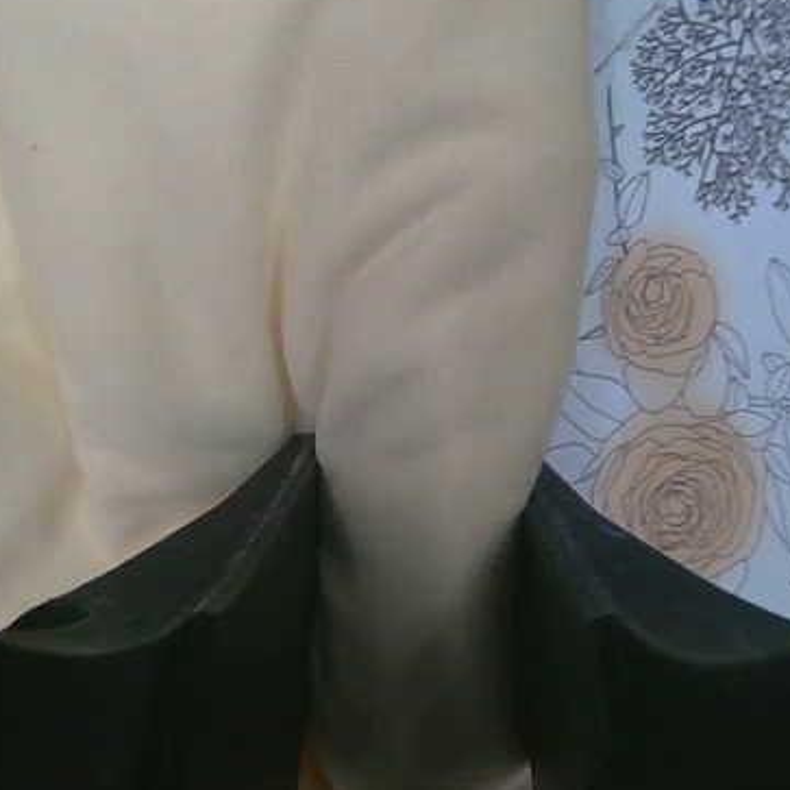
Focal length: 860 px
Relative to the end effector, the cream cloth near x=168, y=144 falls on the left.
The along-axis distance from the fingertips to the cream cloth works out to 3.0 centimetres.
